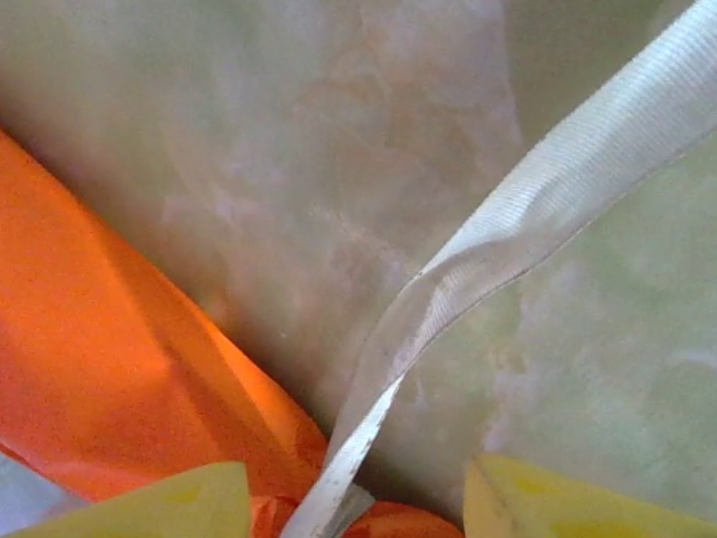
**Question:** How far apart are the surface at (455, 104) and the surface at (237, 95) in real space, point to point?
A: 4.6 in
B: 1.1 in
C: 9.2 in
D: 2.3 in
**Answer:** D

**Question:** Given the surface at (492, 224) and the surface at (586, 429), return the one farther from the camera.
A: the surface at (586, 429)
B: the surface at (492, 224)
**Answer:** A

**Question:** How much farther from the camera is the surface at (237, 95) than the surface at (604, 84)?
A: 1.7 in
B: 2.3 in
**Answer:** A

